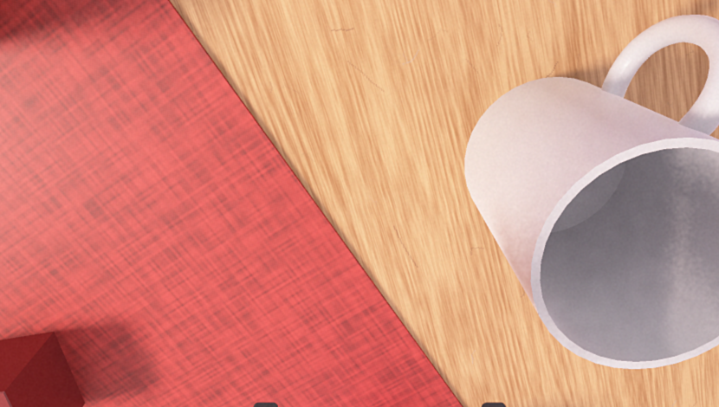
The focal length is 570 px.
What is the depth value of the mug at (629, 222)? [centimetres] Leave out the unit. 27.0
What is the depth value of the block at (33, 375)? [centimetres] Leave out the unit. 29.2
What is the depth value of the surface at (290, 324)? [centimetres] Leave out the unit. 31.8
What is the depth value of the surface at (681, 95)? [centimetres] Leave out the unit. 27.8
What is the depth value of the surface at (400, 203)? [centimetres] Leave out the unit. 29.6
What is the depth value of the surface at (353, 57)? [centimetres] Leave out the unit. 26.8
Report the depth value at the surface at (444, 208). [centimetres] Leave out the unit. 29.7
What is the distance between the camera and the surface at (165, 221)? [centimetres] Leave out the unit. 29.4
